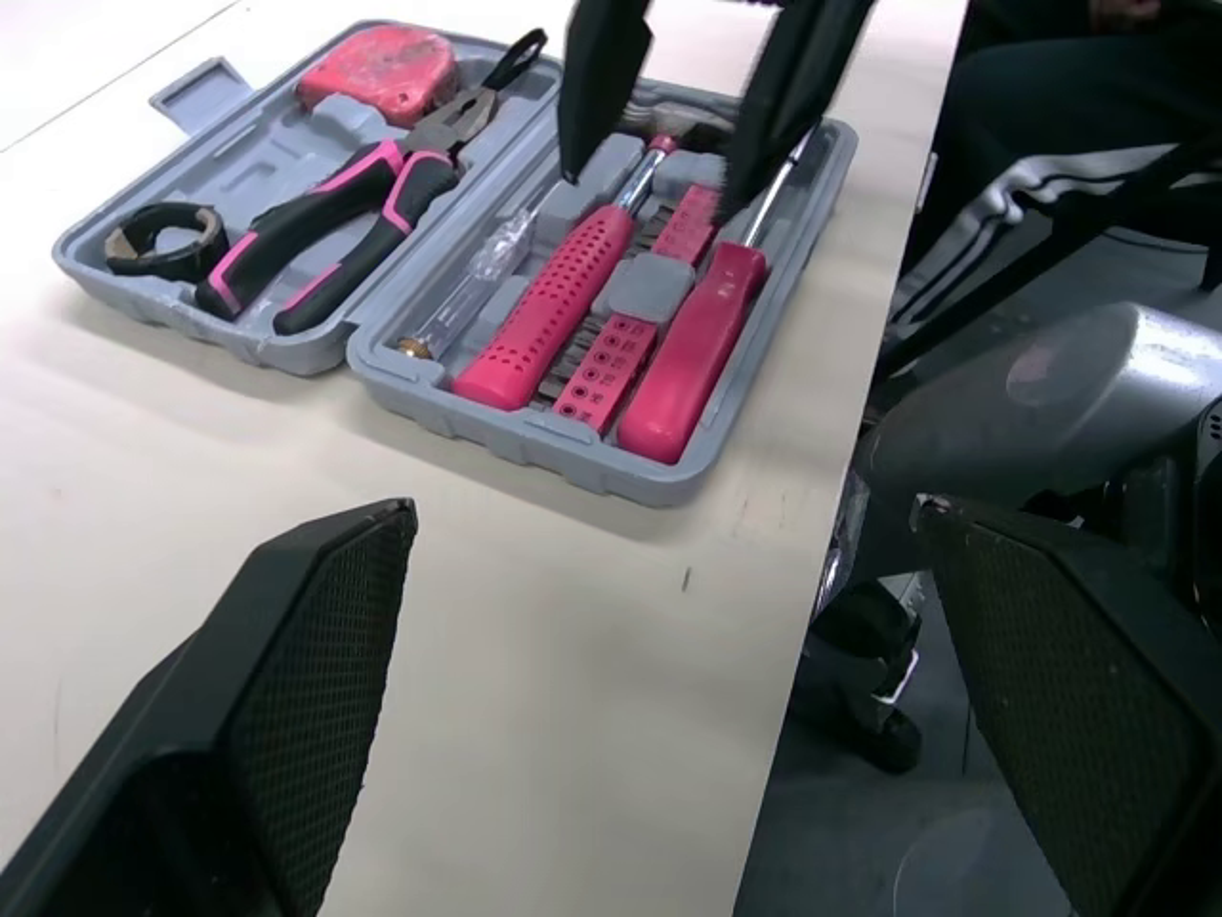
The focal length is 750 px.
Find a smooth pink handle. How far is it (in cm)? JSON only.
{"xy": [663, 411], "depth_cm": 21.8}
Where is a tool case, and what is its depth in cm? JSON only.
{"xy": [256, 148], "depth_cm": 32.1}
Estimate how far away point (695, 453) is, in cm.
20.8
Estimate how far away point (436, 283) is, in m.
0.255
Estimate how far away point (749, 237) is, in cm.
27.6
